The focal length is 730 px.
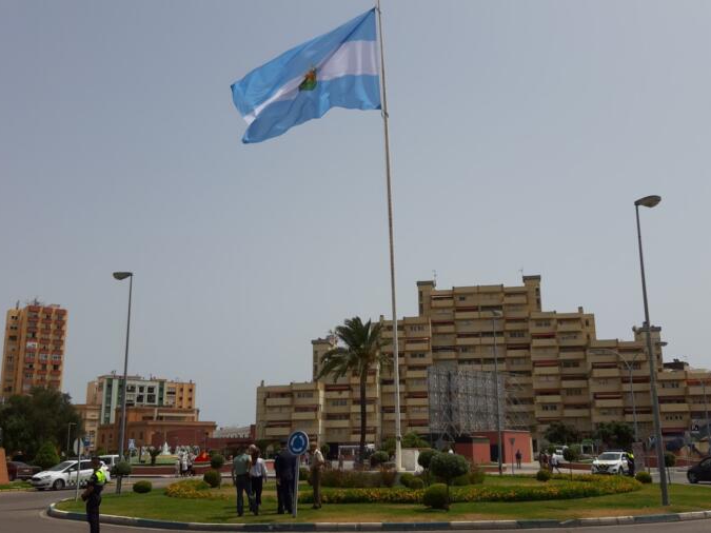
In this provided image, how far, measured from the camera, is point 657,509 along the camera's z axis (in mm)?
19446

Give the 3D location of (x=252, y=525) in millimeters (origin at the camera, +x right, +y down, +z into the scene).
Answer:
(-2341, 5880, 16739)

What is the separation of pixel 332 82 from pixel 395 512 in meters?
12.4

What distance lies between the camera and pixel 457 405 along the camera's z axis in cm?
6244

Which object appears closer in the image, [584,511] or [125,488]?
[584,511]

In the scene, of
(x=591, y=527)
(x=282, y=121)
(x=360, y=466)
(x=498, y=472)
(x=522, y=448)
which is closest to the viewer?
(x=591, y=527)

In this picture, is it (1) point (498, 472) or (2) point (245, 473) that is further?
(1) point (498, 472)

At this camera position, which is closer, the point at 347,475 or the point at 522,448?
the point at 347,475

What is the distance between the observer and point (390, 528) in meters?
16.4

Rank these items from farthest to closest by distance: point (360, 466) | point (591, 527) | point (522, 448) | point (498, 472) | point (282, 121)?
point (522, 448)
point (498, 472)
point (360, 466)
point (282, 121)
point (591, 527)

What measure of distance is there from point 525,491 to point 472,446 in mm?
32477

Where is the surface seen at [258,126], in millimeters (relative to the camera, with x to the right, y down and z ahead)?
(-2808, -4057, 21384)

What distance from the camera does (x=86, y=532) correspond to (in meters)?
16.8

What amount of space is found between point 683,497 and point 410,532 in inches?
467

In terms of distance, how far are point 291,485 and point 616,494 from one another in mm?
11643

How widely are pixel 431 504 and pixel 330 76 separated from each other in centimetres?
1255

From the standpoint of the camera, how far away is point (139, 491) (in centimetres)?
2690

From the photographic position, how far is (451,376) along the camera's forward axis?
6233cm

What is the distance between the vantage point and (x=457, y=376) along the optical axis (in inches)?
2479

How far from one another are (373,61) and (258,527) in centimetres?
1385

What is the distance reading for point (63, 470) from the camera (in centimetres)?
3862

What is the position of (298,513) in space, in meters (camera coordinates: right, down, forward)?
(-1.43, 6.25, 18.60)

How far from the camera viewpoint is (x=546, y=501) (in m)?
21.3
